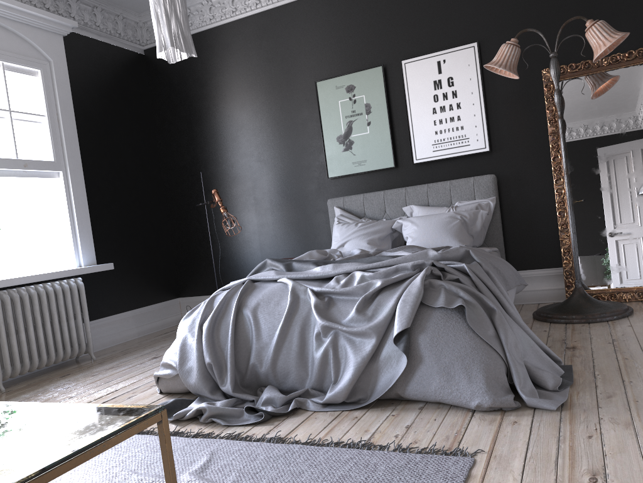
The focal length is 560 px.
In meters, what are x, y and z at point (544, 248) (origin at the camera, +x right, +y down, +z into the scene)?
(2.15, -0.04, 5.36)

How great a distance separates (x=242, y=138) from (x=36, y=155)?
2233 mm

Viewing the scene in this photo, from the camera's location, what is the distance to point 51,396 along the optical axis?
4212mm

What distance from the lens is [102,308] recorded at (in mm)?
6082

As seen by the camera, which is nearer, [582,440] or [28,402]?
[28,402]

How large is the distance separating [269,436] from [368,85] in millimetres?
4154

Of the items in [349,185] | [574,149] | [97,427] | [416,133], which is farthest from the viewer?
[349,185]

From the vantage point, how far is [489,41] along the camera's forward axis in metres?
5.39

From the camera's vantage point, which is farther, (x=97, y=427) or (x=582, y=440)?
(x=582, y=440)

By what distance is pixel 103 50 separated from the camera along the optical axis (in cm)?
647

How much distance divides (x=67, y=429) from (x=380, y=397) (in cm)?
193

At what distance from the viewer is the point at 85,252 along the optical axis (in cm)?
577

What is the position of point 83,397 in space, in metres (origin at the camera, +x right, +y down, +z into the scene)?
(-1.74, 1.05, 4.07)

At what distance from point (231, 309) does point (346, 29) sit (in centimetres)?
370

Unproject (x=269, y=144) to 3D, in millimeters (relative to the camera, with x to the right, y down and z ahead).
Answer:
(-603, -1260, 6484)

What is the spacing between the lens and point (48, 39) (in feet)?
18.4

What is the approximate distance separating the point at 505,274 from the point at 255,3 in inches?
165

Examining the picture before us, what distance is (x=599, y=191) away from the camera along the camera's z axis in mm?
5009

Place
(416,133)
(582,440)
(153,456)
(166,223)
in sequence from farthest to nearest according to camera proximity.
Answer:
(166,223) > (416,133) > (153,456) > (582,440)

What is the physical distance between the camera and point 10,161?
5.14 meters

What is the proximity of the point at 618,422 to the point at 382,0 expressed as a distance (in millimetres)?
4782

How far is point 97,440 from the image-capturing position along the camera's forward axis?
4.49 feet
